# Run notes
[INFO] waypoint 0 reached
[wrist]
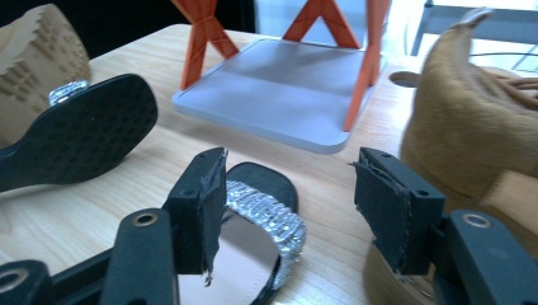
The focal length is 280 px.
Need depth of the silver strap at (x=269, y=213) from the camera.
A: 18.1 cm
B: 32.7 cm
A
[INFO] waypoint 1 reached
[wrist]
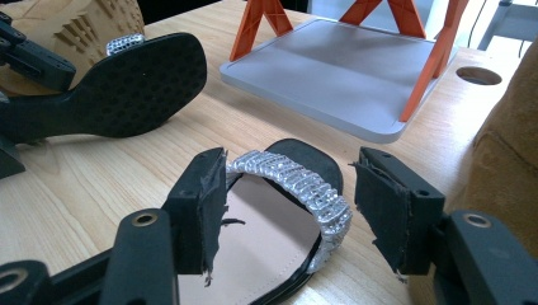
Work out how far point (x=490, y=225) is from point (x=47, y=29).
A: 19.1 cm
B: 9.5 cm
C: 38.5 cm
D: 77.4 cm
C
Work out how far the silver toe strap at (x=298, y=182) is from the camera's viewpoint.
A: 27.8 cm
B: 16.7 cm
B
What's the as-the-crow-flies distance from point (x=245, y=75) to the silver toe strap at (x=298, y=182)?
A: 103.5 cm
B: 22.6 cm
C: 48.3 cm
B
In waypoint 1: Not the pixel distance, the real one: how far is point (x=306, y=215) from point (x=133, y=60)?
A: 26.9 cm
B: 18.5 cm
B
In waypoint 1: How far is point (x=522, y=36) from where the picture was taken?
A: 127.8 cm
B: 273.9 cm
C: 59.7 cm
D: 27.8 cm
A
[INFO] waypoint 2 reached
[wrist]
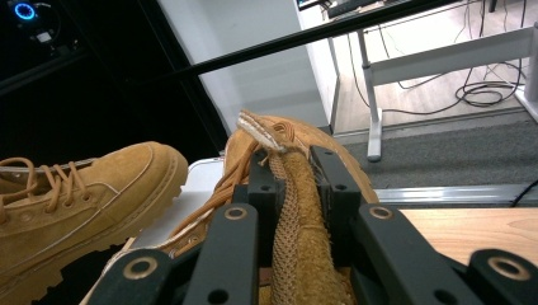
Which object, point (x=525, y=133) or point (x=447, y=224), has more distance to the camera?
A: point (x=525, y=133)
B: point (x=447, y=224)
A
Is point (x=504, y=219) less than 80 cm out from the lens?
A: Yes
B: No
A
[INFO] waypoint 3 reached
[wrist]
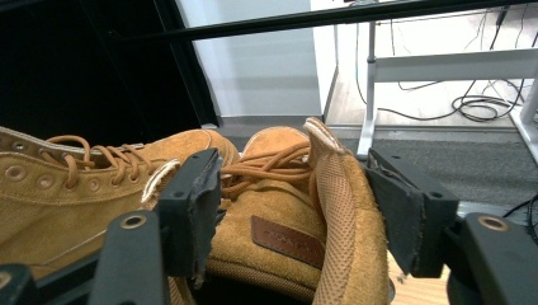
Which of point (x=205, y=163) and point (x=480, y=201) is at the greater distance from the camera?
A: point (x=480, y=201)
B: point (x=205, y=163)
A
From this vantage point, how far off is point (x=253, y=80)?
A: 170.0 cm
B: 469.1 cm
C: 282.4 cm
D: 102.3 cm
A
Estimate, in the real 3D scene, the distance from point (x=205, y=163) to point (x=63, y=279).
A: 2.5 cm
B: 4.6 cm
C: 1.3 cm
B
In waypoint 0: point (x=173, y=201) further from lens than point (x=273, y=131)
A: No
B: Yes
A
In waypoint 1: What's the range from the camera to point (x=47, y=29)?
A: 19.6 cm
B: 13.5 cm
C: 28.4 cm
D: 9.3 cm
C
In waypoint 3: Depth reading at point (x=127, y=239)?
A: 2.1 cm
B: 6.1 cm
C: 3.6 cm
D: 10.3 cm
B
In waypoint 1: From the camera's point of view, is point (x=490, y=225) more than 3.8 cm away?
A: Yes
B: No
A
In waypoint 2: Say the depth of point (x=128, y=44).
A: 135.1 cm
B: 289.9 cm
A
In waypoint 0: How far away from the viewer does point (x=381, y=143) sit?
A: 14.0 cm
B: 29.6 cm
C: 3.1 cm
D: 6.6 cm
B
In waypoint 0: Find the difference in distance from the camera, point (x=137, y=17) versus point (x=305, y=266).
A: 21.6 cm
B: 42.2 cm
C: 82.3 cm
C
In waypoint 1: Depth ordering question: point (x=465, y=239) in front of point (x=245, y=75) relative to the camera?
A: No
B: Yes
B
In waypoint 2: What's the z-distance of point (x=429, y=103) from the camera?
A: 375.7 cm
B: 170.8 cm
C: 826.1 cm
B
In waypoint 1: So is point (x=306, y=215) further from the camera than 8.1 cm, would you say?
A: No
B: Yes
B
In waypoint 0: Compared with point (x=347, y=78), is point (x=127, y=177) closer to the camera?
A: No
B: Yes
B
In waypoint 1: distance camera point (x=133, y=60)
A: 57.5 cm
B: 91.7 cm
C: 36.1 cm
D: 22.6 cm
D
